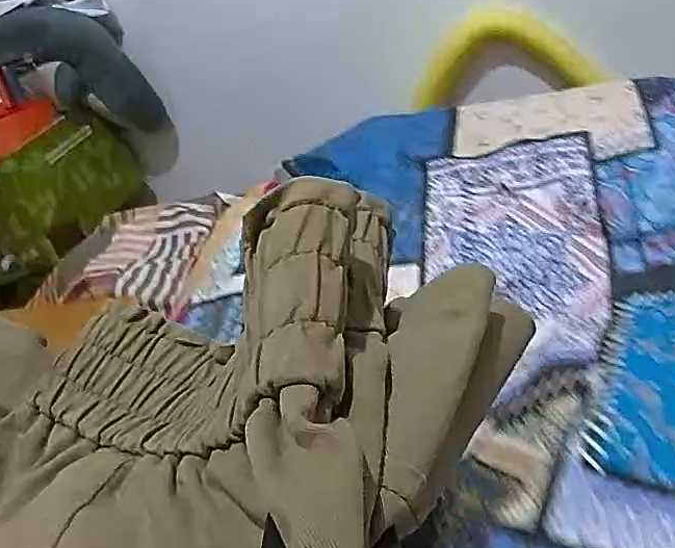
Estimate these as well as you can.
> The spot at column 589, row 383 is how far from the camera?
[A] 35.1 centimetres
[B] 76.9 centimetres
A
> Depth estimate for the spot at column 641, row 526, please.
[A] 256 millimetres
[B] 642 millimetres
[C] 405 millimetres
A
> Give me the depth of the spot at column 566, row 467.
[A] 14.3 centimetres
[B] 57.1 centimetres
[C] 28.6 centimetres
C
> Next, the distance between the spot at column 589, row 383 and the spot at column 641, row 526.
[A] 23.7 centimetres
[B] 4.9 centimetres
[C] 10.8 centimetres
C
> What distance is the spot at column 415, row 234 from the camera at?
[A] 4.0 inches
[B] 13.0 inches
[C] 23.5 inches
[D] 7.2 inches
C
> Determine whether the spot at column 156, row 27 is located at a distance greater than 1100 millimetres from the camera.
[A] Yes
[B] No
A
